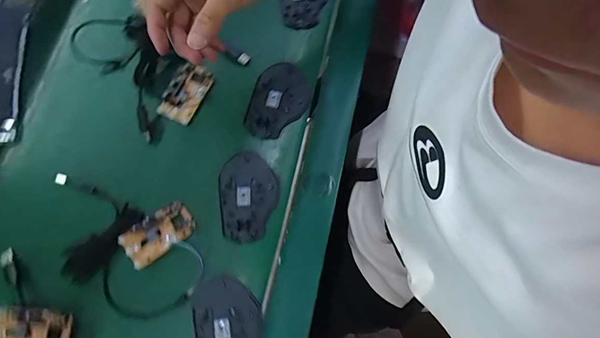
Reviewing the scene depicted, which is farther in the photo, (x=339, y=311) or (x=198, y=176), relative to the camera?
(x=339, y=311)

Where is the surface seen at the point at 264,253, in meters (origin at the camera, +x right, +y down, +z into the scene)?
(-0.042, 0.102, 0.436)

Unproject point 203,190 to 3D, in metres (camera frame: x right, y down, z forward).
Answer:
(-0.120, 0.026, 0.451)

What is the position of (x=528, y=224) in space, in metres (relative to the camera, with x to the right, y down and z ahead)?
(0.123, 0.029, 0.186)

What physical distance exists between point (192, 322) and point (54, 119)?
0.320 m

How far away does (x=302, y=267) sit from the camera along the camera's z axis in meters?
0.434

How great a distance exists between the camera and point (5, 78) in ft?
1.679

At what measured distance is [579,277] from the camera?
0.534ft

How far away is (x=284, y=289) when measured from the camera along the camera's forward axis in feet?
1.407

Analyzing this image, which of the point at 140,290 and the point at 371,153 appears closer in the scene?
the point at 140,290

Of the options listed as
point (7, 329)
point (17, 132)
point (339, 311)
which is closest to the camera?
point (7, 329)

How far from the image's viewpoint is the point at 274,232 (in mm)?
442

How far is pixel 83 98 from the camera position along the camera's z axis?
1.625ft

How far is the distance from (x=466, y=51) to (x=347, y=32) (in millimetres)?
288

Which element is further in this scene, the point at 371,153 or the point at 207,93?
the point at 371,153

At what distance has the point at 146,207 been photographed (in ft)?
1.457

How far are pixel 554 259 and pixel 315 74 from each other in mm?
381

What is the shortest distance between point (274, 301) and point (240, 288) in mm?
43

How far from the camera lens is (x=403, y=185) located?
423mm

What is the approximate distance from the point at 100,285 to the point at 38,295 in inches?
2.78

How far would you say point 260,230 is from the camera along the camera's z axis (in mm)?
441

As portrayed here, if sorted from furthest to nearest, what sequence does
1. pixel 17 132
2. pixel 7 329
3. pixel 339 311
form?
pixel 339 311 → pixel 17 132 → pixel 7 329

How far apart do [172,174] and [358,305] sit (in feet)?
1.268
